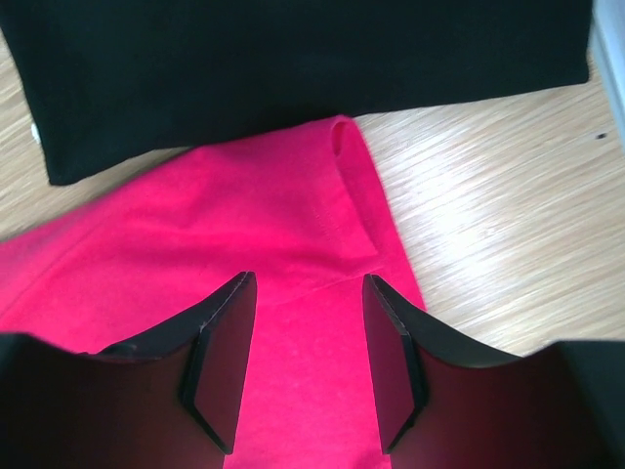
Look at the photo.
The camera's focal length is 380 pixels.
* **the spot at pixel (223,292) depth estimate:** 11.6 centimetres
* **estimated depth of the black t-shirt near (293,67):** 19.6 centimetres
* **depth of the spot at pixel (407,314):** 9.9 centimetres
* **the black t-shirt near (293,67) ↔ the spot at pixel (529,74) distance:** 12.1 centimetres
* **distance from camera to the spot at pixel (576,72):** 19.4 centimetres
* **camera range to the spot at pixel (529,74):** 19.4 centimetres
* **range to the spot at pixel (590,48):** 20.5 centimetres
